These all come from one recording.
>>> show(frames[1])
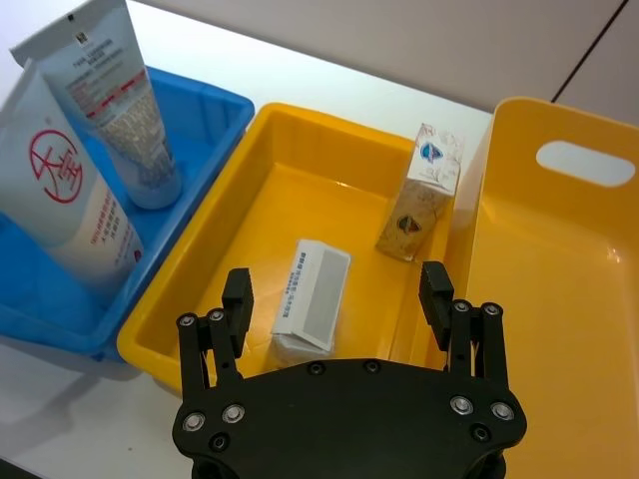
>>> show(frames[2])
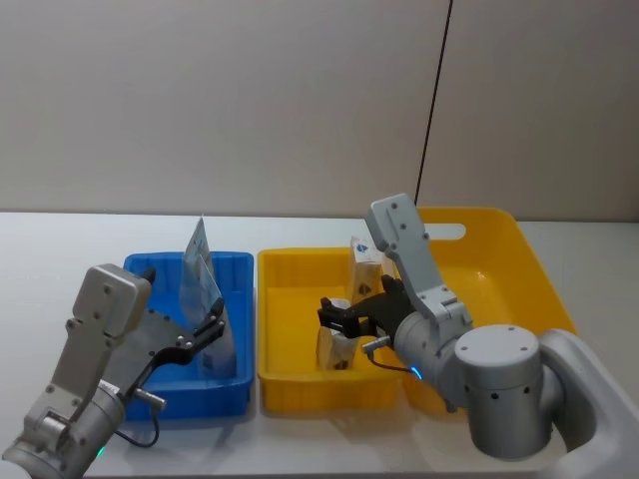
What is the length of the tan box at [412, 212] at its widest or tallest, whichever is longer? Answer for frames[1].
About 11.1 cm.
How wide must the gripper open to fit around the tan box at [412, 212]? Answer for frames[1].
About 3.1 cm.
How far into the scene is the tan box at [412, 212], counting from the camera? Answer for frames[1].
About 29.0 cm from the camera.
